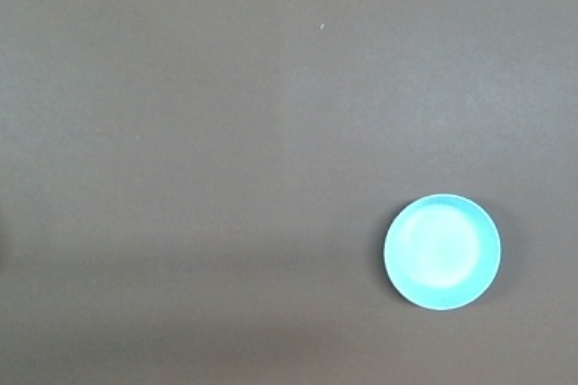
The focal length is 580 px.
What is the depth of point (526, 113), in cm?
61.1
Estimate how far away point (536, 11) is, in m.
0.595
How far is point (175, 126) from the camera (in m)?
0.613
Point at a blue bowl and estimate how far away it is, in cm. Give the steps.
Location: (440, 246)
Edge pixels: (384, 252), (500, 252)
Size in the image = 500 − 384 = 116 px
True size ≈ 12.1 cm
Distance from the camera = focal length × true size / size in the image = 580 × 12.1 / 116 = 60.5 cm
